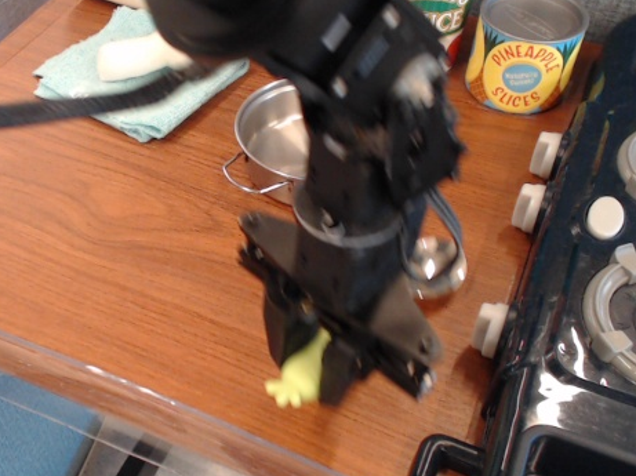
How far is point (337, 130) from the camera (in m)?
0.28
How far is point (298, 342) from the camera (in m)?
0.38
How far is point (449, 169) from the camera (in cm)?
29.1
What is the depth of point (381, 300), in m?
0.33
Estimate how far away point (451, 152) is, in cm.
28.4
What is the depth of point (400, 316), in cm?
32.5
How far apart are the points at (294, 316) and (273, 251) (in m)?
0.03
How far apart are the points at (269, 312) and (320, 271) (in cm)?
4.8
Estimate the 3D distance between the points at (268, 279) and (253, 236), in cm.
1.9
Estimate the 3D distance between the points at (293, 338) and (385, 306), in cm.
6.0
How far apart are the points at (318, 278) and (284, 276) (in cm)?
3.1
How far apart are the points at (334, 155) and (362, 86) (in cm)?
5.2
